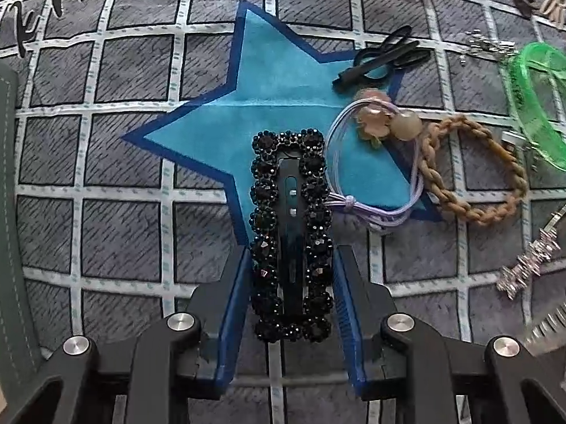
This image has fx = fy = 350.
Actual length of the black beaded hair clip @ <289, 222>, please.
The physical length of the black beaded hair clip @ <289, 222> comes to roughly 7.6 cm.

